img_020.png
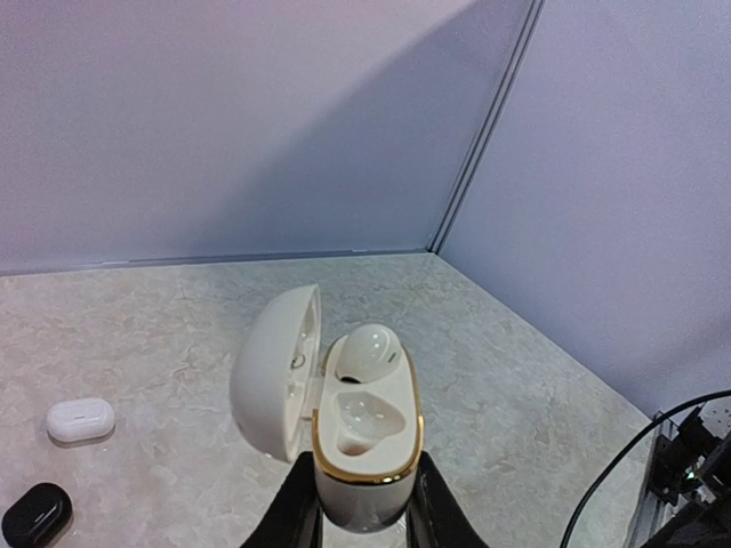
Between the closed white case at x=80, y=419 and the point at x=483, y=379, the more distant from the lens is the point at x=483, y=379.
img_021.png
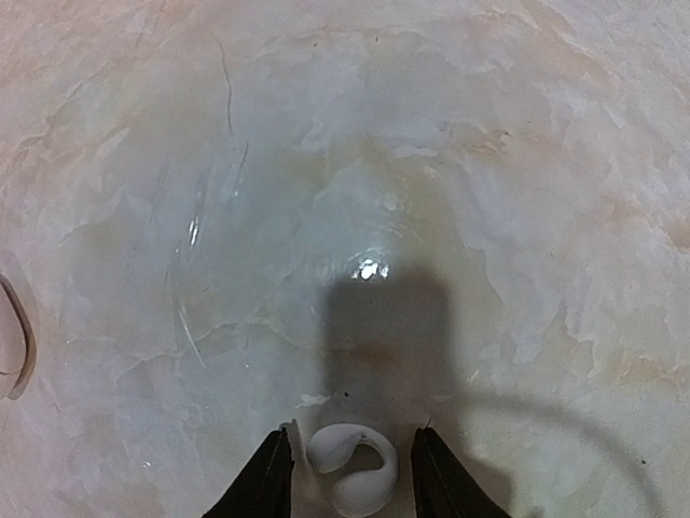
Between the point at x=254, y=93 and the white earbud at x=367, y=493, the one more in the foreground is the white earbud at x=367, y=493.
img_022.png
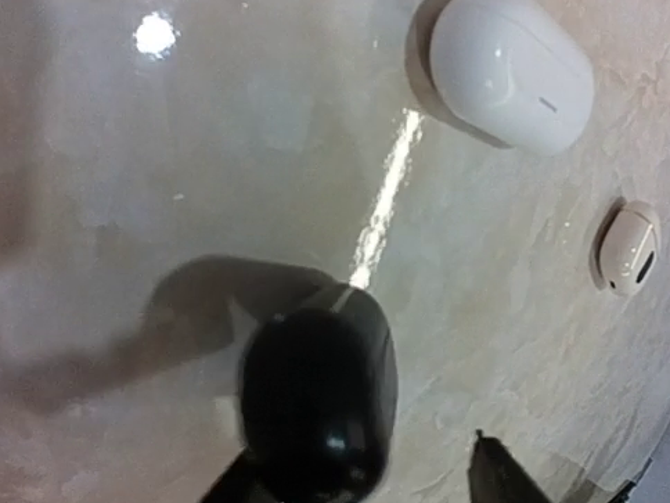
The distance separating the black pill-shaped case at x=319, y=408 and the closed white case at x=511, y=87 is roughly 91 millimetres.
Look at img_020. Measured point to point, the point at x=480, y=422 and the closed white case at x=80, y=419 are 467 millimetres apart.
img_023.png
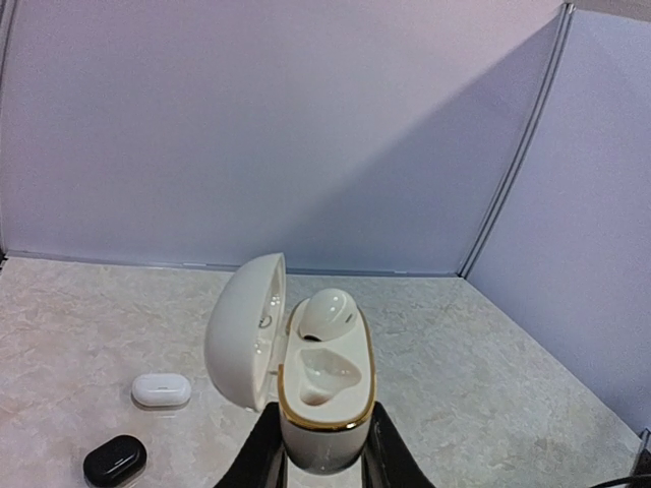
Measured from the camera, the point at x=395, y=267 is 881 millimetres away.
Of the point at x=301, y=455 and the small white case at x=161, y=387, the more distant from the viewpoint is the small white case at x=161, y=387.
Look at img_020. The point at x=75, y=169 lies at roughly 411 millimetres from the camera.
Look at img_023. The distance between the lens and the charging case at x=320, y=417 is 66 millimetres.
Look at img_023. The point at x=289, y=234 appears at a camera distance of 684 millimetres.
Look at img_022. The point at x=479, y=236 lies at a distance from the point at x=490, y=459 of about 90 millimetres.
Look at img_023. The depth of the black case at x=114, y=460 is 228 millimetres.
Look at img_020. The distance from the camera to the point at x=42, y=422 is 254 millimetres.
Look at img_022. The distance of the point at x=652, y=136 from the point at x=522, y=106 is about 165 millimetres.
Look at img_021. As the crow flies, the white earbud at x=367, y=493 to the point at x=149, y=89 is 160 millimetres.
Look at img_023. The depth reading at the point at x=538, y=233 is 842 millimetres.
